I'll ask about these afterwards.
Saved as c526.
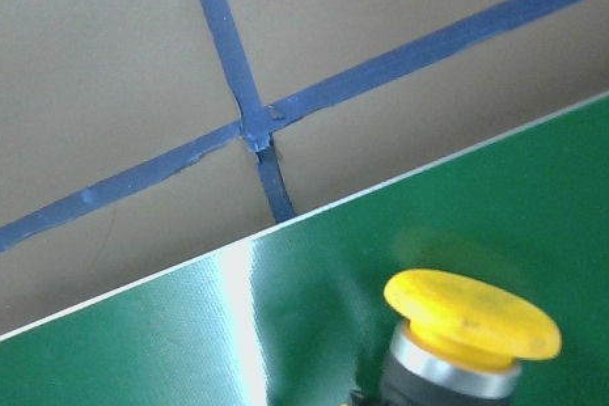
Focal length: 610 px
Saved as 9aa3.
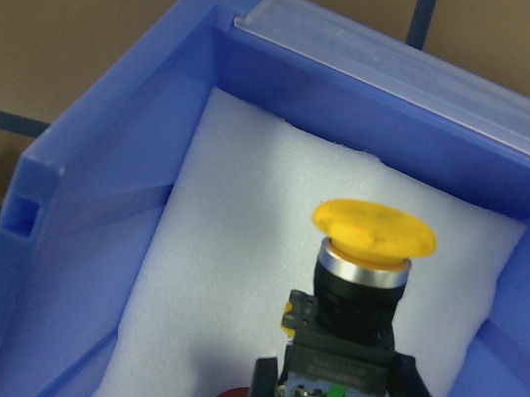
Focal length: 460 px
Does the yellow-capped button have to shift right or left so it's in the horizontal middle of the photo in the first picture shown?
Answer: left
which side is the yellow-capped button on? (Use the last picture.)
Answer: right
